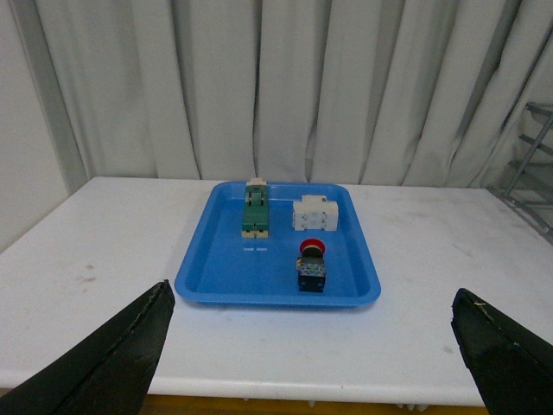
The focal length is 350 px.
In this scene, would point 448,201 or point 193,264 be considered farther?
point 448,201

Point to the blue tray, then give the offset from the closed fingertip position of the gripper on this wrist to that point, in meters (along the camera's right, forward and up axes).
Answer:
[194, 282], offset (-0.119, 0.366, -0.073)

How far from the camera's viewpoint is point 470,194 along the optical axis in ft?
2.38

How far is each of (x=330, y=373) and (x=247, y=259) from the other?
0.21 metres

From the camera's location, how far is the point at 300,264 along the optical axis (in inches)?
18.51

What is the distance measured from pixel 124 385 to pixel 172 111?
66.2cm

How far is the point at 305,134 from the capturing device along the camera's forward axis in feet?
2.26

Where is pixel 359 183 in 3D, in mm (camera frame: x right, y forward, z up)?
(183, 755, 63)

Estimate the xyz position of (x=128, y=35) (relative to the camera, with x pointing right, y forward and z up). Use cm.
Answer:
(-26.9, 62.1, 32.1)

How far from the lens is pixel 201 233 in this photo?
0.53 meters

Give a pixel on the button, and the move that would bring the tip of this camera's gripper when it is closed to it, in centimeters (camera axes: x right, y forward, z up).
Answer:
(311, 265), offset (3.9, 36.6, -5.1)

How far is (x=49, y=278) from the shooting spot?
49.0cm

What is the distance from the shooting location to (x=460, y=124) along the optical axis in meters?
0.68

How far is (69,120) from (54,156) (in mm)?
86

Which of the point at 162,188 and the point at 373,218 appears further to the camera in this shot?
the point at 162,188

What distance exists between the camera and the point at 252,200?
61.1 cm

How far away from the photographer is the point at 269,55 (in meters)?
0.61

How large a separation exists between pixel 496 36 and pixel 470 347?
2.286 ft

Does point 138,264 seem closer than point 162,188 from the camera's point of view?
Yes
